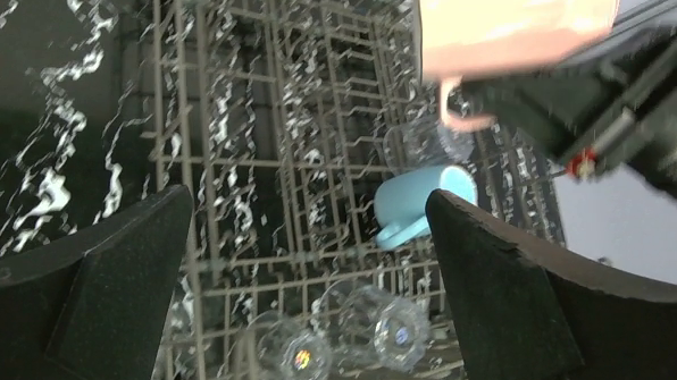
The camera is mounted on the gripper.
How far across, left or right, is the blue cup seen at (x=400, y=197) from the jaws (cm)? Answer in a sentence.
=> The sideways correction needed to align the end effector with the blue cup seen at (x=400, y=197) is 10.3 cm to the right.
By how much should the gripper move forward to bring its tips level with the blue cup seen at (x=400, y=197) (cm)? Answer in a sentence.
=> Along the gripper's pointing direction, the blue cup seen at (x=400, y=197) lies ahead of the fingertips by 21.7 cm.
